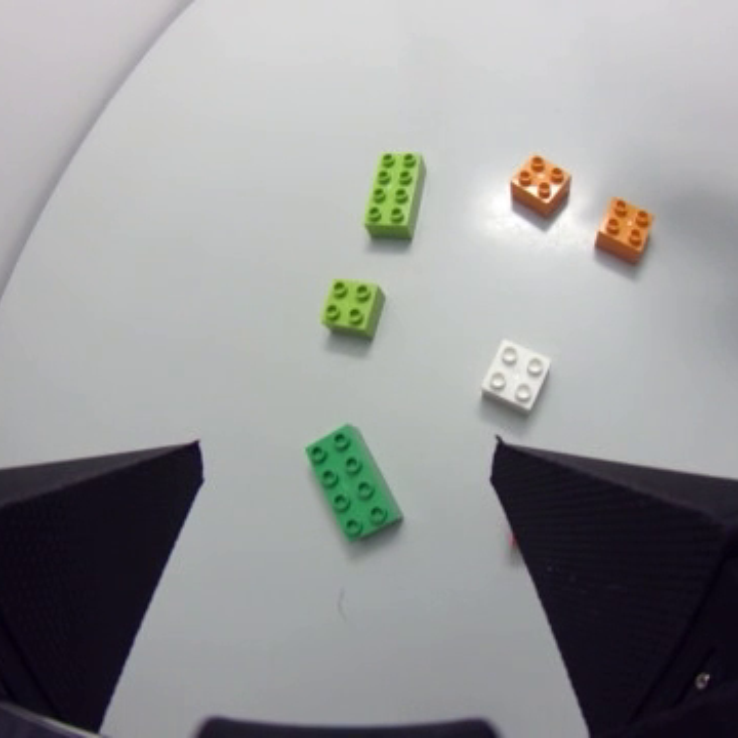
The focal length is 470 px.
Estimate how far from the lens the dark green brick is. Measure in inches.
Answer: Around 10.1 inches
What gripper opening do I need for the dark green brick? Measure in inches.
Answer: Around 1.4 inches
